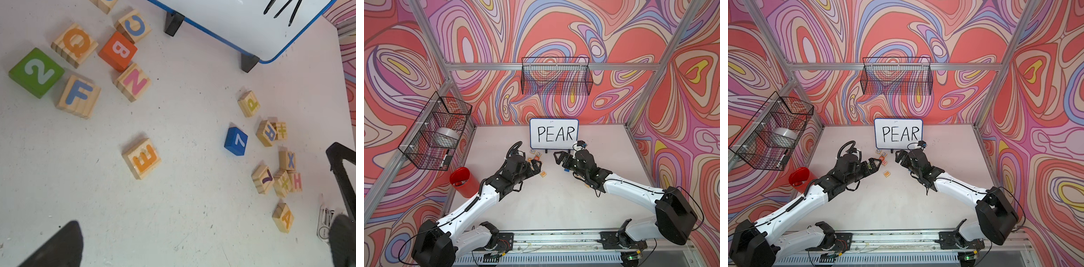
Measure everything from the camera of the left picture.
> Looking at this photo, what's the depth of the surface at <282, 106>?
17.6 in
> Looking at this photo, what's the depth of the block located at <283, 217>?
15.1 in
> Looking at this photo, what's the depth of the surface at <235, 145>?
13.4 in
> Looking at this photo, what's the depth of the surface at <112, 40>?
9.9 in
> Looking at this photo, what's the depth of the surface at <202, 52>?
13.5 in
> Looking at this photo, what's the depth of the surface at <4, 206>?
8.2 in
